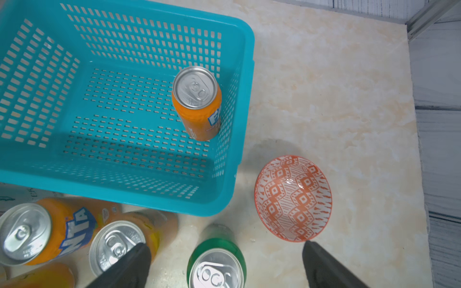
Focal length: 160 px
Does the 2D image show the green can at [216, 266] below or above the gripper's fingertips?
Below.
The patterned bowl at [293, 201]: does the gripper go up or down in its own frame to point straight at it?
Down.
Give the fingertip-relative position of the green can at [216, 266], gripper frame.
1.2 centimetres to the left, 8.1 centimetres down, 3.6 centimetres forward.
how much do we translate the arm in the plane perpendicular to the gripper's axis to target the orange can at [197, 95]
3.8 centimetres to the left, 5.9 centimetres up.
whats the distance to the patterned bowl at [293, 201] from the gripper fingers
Around 21.6 centimetres.
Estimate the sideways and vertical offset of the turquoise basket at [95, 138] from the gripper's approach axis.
24.2 centimetres to the left, 2.0 centimetres down.
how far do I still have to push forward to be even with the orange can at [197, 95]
Around 14.0 centimetres.
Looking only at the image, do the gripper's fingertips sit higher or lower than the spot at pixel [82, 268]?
Higher.
